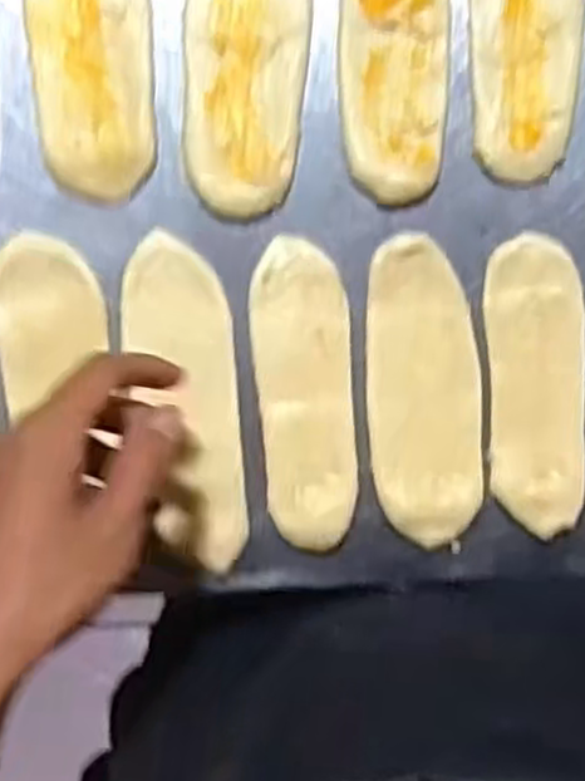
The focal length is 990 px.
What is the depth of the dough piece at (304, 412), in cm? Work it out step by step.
Edge pixels: (296, 236), (312, 550)
Actual size ~ 17.4 cm
Apparent size = sqrt((312 - 296)**2 + (550 - 236)**2) = 314 px
Distance from the camera = focal length * actual size / apparent size = 990 * 17.4 / 314 = 54.9 cm
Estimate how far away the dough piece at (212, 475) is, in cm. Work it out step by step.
Edge pixels: (168, 233), (196, 565)
Actual size ~ 18.2 cm
Apparent size = sqrt((196 - 168)**2 + (565 - 233)**2) = 333 px
Distance from the camera = focal length * actual size / apparent size = 990 * 18.2 / 333 = 54.1 cm
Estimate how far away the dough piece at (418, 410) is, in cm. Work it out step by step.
Edge pixels: (420, 233), (428, 547)
Actual size ~ 17.8 cm
Apparent size = sqrt((428 - 420)**2 + (547 - 233)**2) = 314 px
Distance from the camera = focal length * actual size / apparent size = 990 * 17.8 / 314 = 56.1 cm
